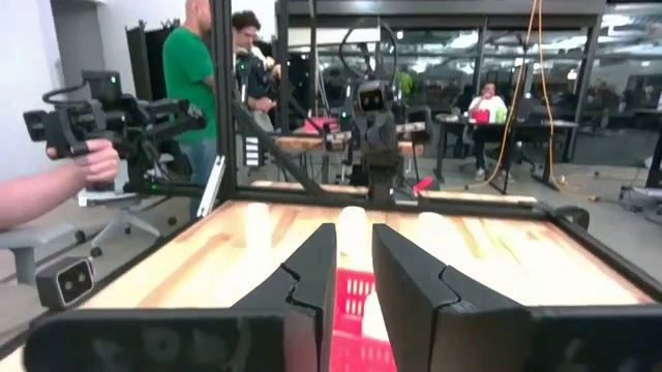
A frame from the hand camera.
**How much distance separates the camera from the surface at x=103, y=55? I need it in metres. Number only.**
3.58

**How much distance separates the camera from the surface at x=458, y=117? I need it in metres. Number only.**
3.74

**How much distance separates the camera from the surface at x=156, y=36? I need it in metres. Number only.**
3.08

**How much distance separates the camera from the surface at x=92, y=241? I need it in metres. Number only.**
2.24

